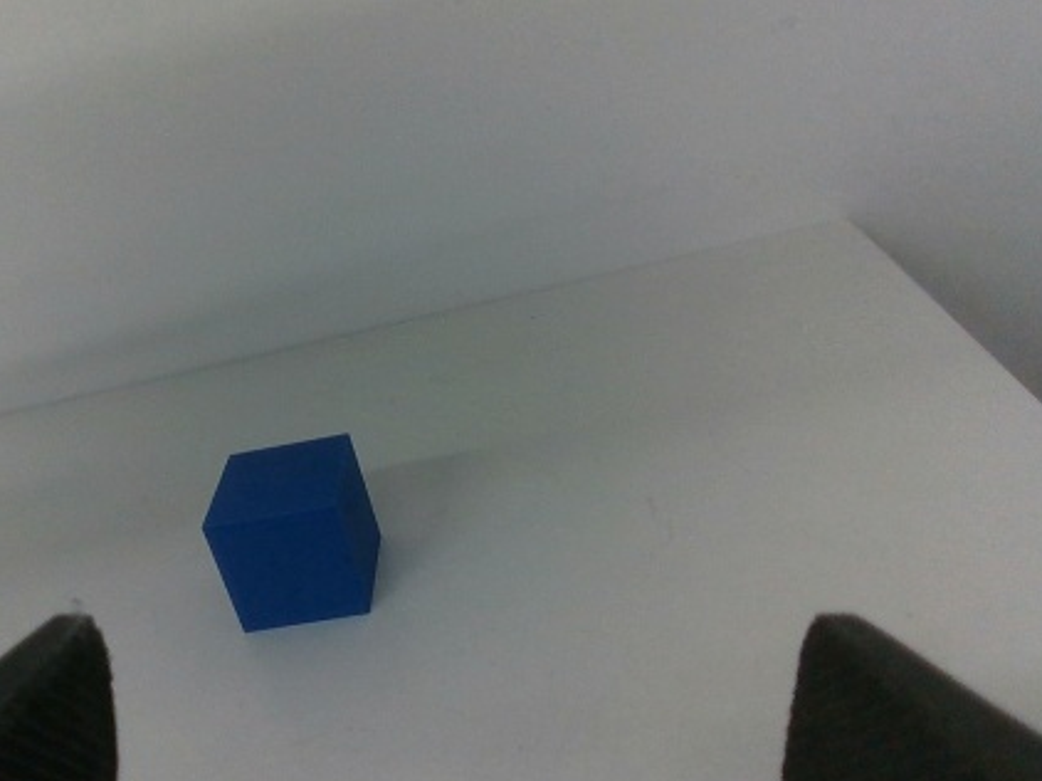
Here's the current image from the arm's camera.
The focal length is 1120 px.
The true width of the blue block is six centimetres.
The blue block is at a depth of forty centimetres.
